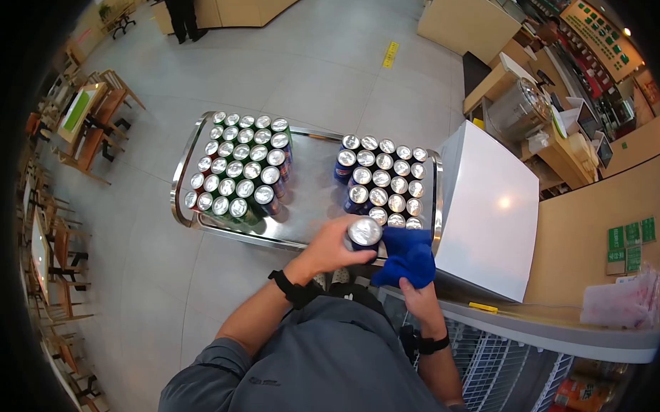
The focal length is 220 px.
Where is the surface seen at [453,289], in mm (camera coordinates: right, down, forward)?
(671, 456, 1011)

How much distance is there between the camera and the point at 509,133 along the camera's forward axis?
132.3cm

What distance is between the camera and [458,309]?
42.8 cm

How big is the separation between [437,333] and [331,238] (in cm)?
26.8

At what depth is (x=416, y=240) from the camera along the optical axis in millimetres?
339

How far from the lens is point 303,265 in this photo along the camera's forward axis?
37.8 cm

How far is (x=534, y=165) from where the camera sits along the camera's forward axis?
55.91 inches

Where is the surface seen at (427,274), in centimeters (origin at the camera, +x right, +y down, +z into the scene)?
(15.9, 11.3, 32.7)

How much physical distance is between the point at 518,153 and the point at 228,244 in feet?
8.06

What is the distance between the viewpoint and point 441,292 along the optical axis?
1.07 m

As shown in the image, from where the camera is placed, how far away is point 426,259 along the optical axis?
32.7cm

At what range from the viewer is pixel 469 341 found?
0.64 metres

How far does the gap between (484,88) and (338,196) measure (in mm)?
1897

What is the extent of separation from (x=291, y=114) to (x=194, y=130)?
49.57 inches

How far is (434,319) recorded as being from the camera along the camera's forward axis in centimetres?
32.7

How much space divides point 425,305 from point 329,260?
0.619 feet

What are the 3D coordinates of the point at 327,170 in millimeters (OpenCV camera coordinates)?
(-10, -126, 781)
